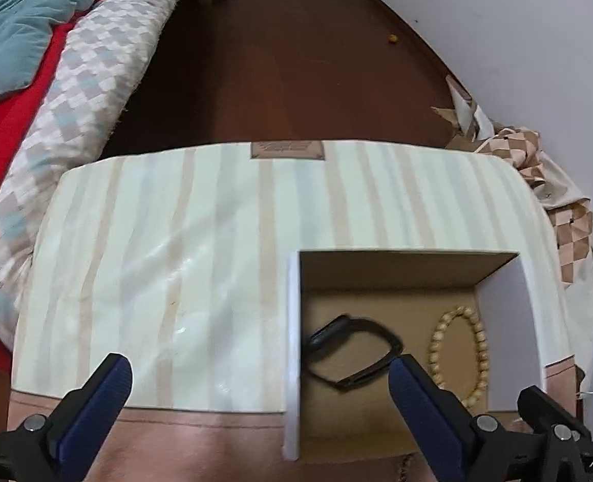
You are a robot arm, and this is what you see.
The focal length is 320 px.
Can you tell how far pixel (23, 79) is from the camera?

30.6 centimeters.

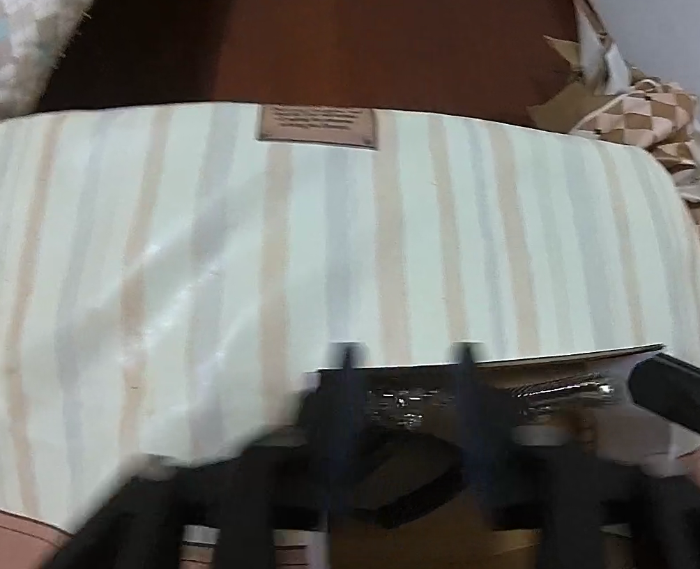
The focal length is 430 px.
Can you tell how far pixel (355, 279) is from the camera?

23.3 centimeters.

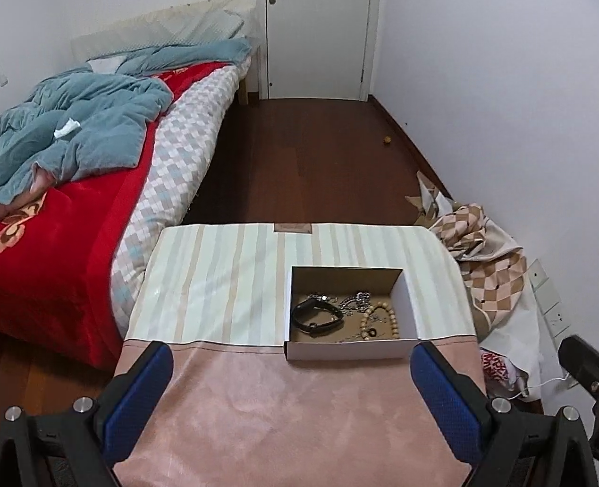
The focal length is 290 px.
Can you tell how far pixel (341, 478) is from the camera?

27.6 centimeters.

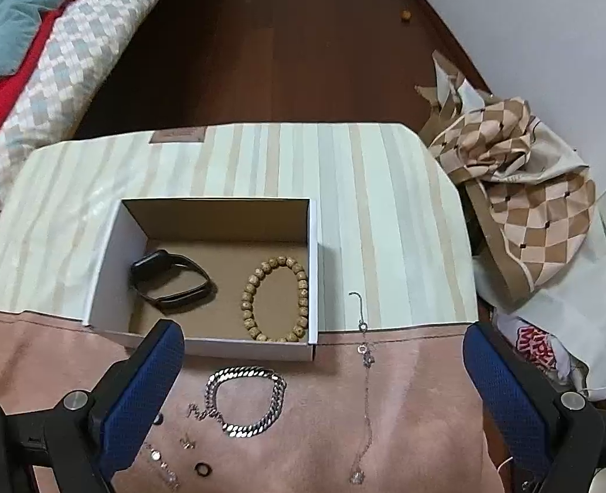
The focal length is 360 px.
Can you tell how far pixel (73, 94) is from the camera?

51.6 centimeters.

